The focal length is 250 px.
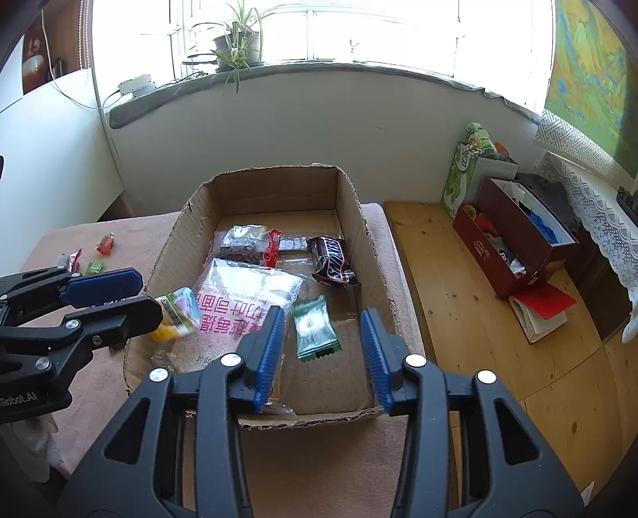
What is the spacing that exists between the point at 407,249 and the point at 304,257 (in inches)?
17.82

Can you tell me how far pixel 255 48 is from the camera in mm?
436

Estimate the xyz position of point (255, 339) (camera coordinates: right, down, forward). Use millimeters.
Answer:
(-27, 36, 94)

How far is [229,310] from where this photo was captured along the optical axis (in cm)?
16.3

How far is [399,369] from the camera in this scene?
0.071 meters

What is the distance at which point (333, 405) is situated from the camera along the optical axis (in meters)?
0.151

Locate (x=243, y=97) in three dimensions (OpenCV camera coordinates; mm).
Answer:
(-205, -412, 543)

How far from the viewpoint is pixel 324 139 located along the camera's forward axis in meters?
0.645

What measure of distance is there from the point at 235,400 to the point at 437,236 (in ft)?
2.368

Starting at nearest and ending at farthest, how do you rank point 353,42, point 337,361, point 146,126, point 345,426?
1. point 345,426
2. point 337,361
3. point 146,126
4. point 353,42

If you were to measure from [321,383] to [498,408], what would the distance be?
0.136 meters

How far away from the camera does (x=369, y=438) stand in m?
0.132

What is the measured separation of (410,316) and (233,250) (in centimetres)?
17.6

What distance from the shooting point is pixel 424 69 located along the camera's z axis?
1.038 m

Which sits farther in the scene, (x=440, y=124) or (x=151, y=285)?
(x=440, y=124)

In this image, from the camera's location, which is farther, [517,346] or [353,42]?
[353,42]

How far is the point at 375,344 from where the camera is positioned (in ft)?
0.283

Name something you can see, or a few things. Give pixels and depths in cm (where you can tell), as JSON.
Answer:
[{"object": "green packet", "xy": [315, 328]}, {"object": "box floor", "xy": [338, 370], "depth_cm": 17.0}, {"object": "jelly cup", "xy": [178, 313], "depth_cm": 14.0}, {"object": "dark snack bag", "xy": [243, 243], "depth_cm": 22.6}, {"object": "red box", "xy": [514, 238], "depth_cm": 49.2}]
